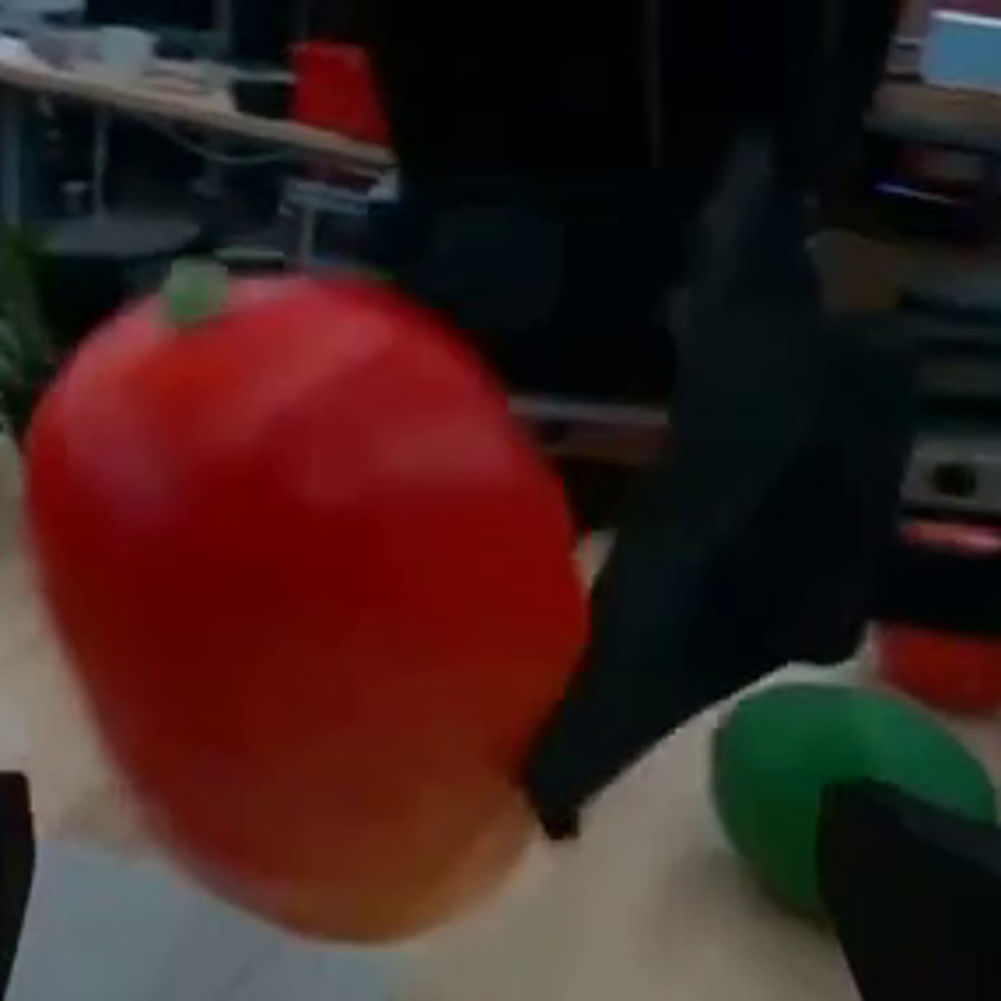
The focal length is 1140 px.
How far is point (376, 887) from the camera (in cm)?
13.7
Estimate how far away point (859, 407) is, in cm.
15.0
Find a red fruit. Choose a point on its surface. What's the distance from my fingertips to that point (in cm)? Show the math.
Where the fingertips would meet: at (452, 838), depth ≈ 11.0 cm
Red fruit: at (306, 530), depth ≈ 10.6 cm
Ahead = object depth - fingertip depth = 10.6 - 11.0 = -0.4 cm
Right of the fingertips ≈ -1.4 cm
Down from the fingertips ≈ -2.9 cm
Distance = √(ahead² + right² + down²) = √((-0.4)² + (-1.4)² + (-2.9)²) = 3.2 cm
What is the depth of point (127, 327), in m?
0.12
